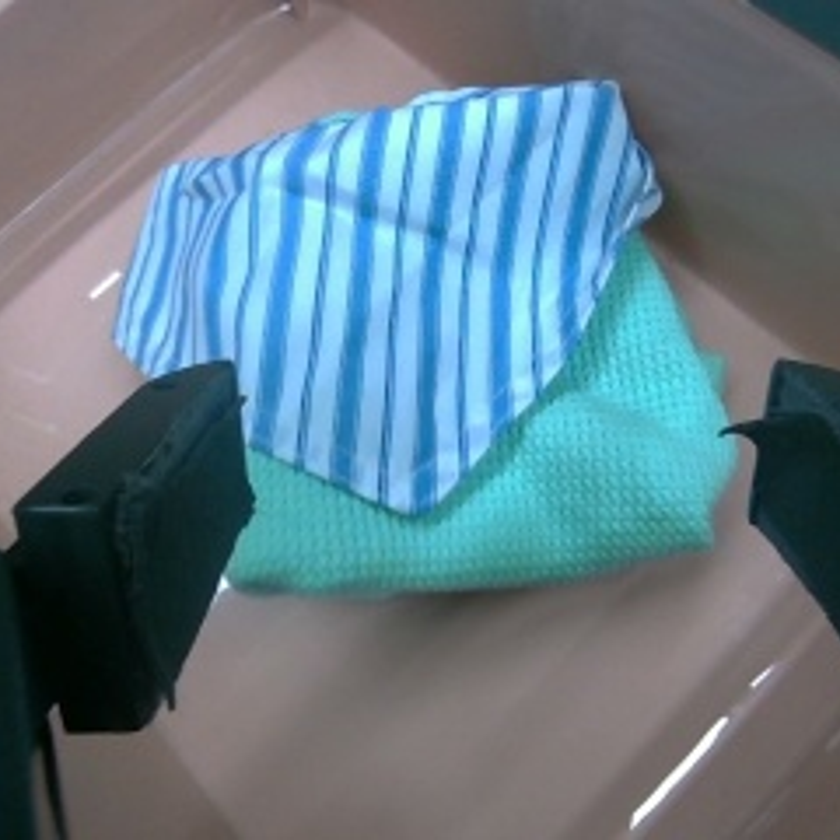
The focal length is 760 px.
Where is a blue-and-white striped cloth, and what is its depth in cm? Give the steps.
Location: (372, 257)
Opposite edges: (241, 152), (573, 348)
Apparent size = √((573 − 241)² + (348 − 152)²) = 386 px
Actual size ≈ 8.4 cm
Depth = focal length × actual size / apparent size = 760 × 8.4 / 386 = 16.5 cm
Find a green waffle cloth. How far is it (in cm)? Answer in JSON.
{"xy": [586, 498], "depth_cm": 15.1}
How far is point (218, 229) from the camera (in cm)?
16.5
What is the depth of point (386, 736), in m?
0.174
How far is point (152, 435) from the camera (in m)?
0.082
